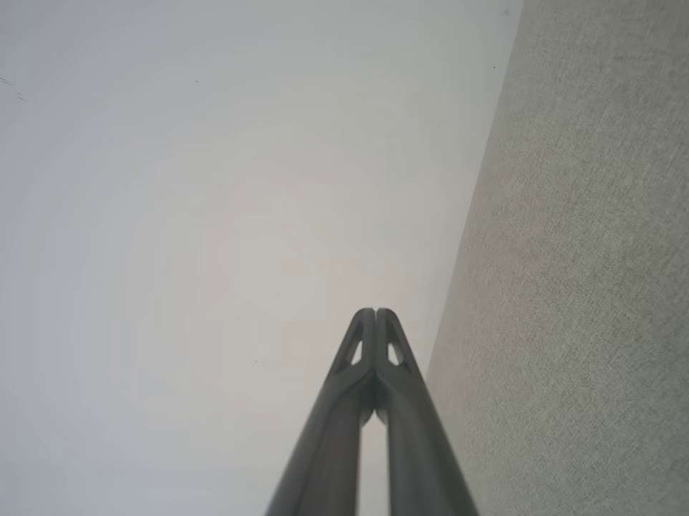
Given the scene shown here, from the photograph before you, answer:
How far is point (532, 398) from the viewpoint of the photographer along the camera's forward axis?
0.22m

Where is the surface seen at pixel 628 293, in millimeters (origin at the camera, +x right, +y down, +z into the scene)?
(129, 16, 150)

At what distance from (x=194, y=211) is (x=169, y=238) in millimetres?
59

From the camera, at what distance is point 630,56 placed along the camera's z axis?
0.15m

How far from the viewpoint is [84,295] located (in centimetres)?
57.4

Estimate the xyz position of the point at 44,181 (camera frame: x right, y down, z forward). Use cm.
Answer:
(-41.3, -10.5, 50.0)

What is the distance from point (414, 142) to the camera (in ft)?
1.62

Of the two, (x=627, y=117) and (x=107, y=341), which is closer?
(x=627, y=117)

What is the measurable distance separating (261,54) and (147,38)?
0.14m

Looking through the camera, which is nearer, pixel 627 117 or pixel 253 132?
pixel 627 117

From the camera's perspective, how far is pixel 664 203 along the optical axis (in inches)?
5.26

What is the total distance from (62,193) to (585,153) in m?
0.62

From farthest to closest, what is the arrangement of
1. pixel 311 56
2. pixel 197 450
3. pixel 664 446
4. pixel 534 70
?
pixel 197 450 > pixel 311 56 > pixel 534 70 > pixel 664 446

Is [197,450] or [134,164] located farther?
[197,450]

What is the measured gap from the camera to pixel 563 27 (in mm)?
215

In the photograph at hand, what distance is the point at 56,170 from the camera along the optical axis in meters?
0.49

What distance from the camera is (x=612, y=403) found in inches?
6.13

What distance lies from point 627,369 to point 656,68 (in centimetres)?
13.4

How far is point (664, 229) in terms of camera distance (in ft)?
0.44

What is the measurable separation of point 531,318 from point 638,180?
0.11 meters

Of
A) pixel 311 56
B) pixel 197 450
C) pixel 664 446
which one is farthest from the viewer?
pixel 197 450

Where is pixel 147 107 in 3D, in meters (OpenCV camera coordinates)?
(-0.255, -0.194, 0.469)

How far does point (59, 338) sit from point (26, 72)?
0.40 metres
